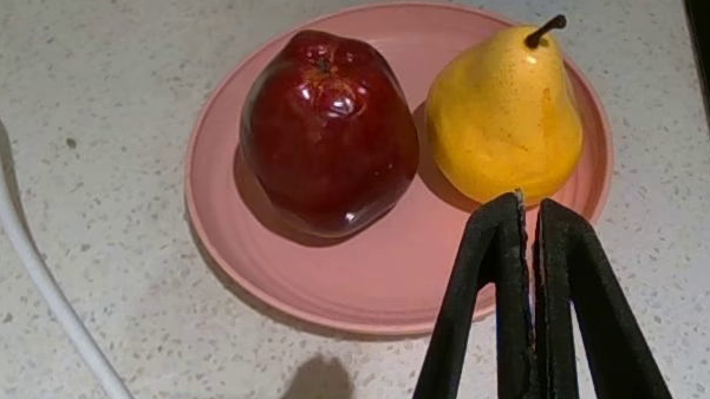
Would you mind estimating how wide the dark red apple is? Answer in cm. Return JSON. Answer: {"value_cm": 6.6}
